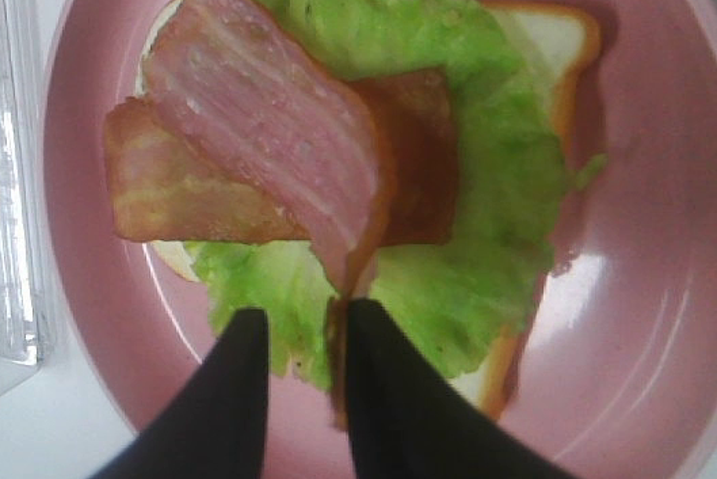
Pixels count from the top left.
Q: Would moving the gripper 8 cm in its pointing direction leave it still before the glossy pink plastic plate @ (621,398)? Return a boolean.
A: False
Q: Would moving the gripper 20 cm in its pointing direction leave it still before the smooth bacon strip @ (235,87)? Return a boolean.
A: False
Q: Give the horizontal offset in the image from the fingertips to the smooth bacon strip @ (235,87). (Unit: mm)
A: 14 mm left, more or less.
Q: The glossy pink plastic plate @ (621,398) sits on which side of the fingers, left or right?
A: Looks like right.
